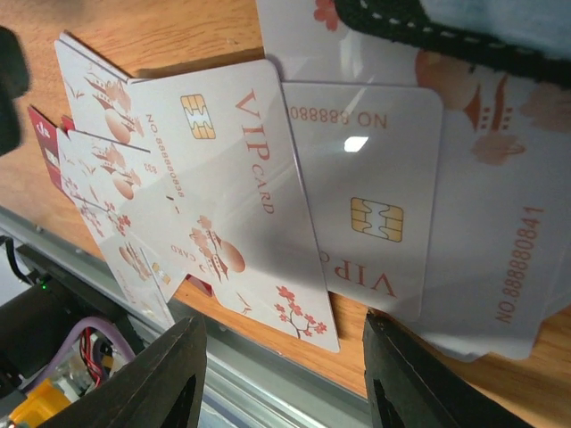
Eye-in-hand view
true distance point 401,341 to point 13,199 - 336 millimeters.
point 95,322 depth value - 266 millimeters.
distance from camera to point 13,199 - 293 millimeters.
